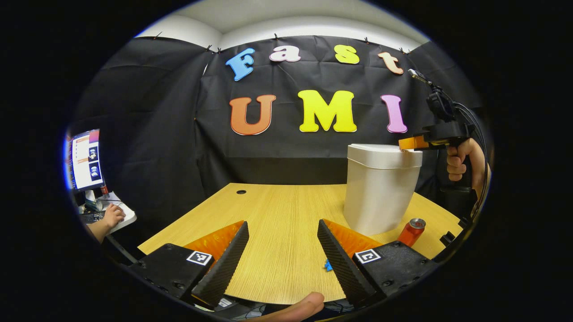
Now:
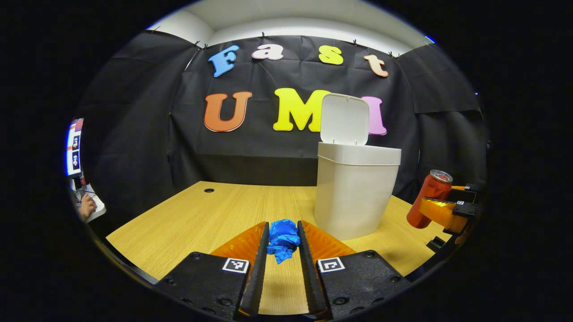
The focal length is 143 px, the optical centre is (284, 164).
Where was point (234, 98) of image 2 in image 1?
[258, 101]
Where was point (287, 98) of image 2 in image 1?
[310, 100]
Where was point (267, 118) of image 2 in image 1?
[293, 120]
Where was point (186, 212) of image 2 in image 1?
[222, 214]
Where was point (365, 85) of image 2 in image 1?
[383, 84]
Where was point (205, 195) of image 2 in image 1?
[238, 196]
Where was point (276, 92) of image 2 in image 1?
[300, 94]
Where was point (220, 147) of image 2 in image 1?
[249, 150]
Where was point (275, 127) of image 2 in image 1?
[301, 128]
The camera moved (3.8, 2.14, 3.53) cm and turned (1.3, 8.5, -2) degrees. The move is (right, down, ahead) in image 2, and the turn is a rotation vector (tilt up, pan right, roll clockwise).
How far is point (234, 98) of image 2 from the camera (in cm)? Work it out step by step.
Same point in image 1: (258, 101)
Lens distortion: too large to triangulate
Depth by eye ≈ 68.3 cm
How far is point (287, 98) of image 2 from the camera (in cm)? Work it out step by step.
Same point in image 1: (310, 100)
Lens distortion: too large to triangulate
Depth by eye ≈ 71.1 cm
